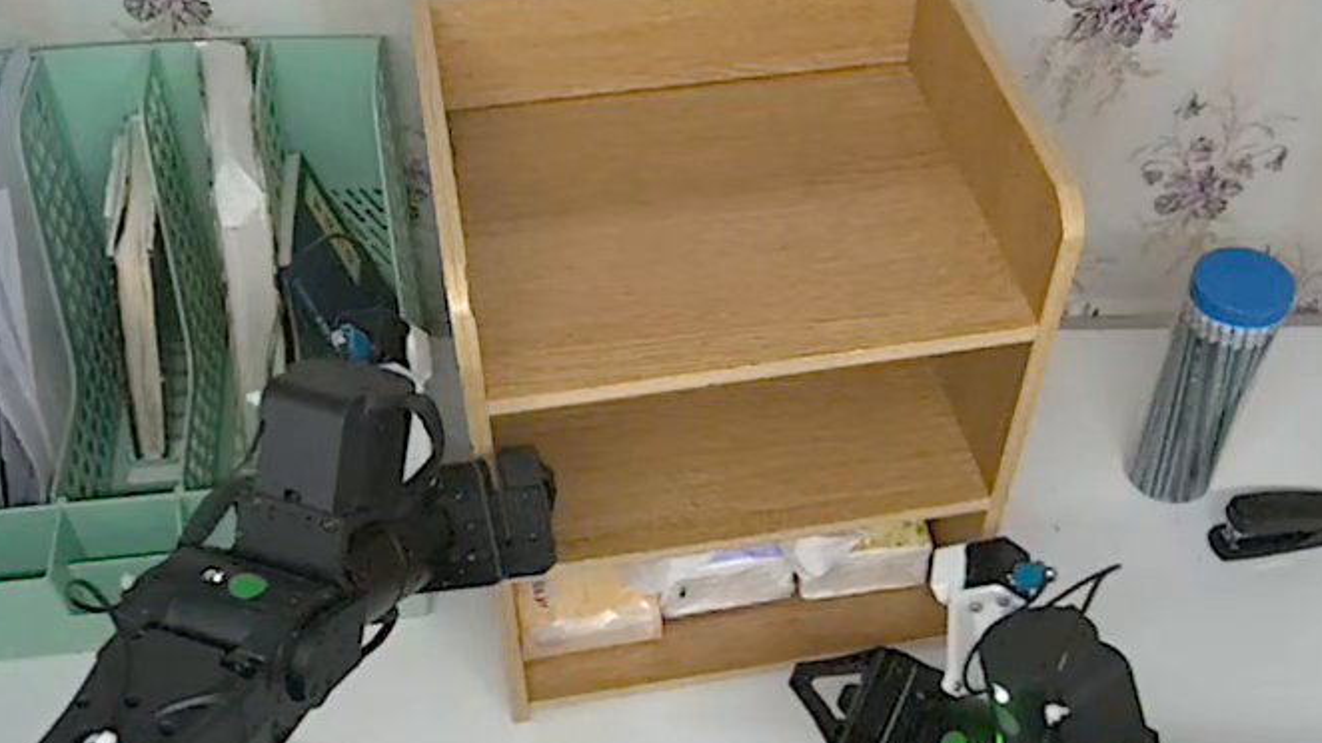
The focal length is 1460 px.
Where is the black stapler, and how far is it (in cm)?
(1261, 518), 106.2 cm
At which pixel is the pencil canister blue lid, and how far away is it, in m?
(1237, 298), 0.974 m
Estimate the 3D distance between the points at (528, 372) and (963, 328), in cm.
23.5
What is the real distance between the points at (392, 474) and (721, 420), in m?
0.330
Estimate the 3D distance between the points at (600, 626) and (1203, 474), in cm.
47.6
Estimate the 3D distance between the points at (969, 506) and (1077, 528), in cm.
23.7
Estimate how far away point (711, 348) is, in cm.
77.2
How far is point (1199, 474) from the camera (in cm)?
109.9
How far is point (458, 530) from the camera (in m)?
0.744
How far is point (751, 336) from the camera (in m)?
0.776
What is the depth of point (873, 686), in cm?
78.5
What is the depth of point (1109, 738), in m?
0.673
